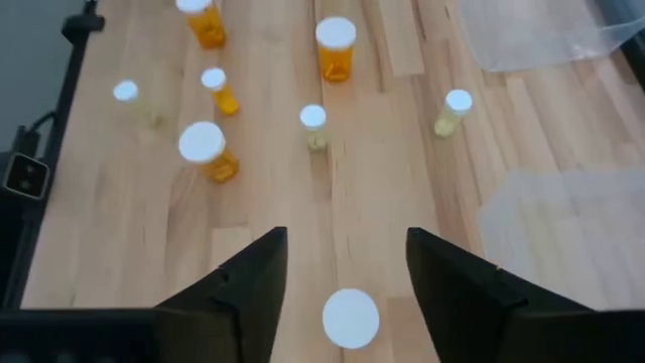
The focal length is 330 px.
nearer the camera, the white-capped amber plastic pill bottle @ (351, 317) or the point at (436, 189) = the white-capped amber plastic pill bottle @ (351, 317)
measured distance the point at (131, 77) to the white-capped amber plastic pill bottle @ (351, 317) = 0.424 meters
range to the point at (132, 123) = 0.417 meters
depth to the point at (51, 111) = 0.428 meters
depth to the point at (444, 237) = 0.344 meters
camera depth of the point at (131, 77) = 0.447 meters
